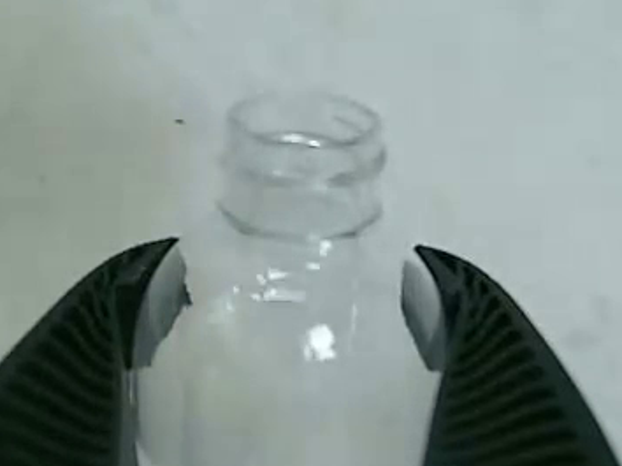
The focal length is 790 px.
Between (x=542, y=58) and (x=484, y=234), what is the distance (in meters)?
0.044

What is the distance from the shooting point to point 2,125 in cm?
18.2

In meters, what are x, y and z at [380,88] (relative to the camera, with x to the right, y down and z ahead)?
(0.016, -0.034, 0.185)

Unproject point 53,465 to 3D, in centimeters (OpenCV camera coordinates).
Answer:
(-2.8, 2.5, 8.8)

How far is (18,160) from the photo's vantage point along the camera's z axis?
0.604 ft

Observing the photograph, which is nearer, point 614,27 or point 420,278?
point 420,278

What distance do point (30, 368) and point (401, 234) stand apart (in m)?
0.112

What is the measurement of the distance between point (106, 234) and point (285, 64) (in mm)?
59

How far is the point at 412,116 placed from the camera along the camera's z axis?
7.36 inches

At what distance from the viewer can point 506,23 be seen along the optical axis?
18.3cm

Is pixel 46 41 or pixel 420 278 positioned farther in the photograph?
pixel 46 41

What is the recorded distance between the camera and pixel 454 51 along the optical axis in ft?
0.603

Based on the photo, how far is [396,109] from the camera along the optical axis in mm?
186

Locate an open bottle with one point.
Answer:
[296,203]

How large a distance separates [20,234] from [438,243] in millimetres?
101

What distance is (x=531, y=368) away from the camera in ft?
0.335

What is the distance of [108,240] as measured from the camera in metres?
0.190
